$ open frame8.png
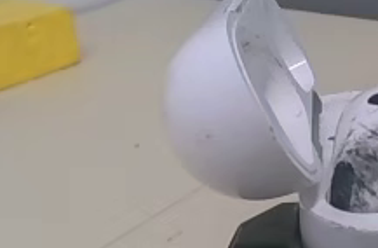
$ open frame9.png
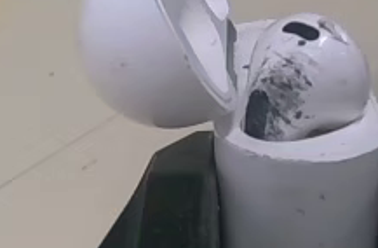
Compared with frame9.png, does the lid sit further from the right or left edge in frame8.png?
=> Left.
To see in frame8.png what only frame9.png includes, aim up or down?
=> Down.
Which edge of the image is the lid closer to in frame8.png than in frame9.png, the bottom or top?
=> Bottom.
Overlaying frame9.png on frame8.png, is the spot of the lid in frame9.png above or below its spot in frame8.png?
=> Above.
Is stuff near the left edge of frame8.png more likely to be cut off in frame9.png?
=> Yes.
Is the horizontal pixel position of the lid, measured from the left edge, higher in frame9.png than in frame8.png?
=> No.
